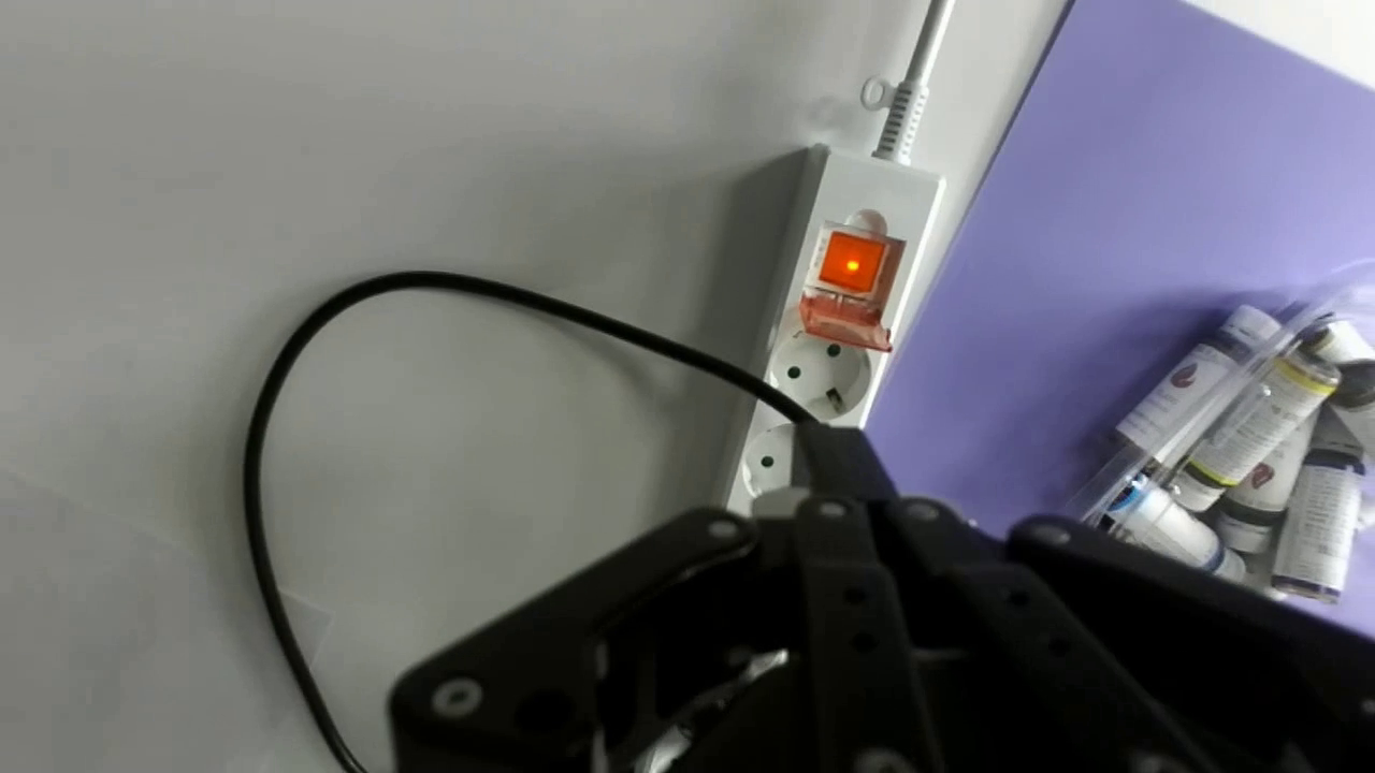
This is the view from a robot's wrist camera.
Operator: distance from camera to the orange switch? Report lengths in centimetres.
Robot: 30.0
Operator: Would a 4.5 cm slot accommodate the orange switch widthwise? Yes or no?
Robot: yes
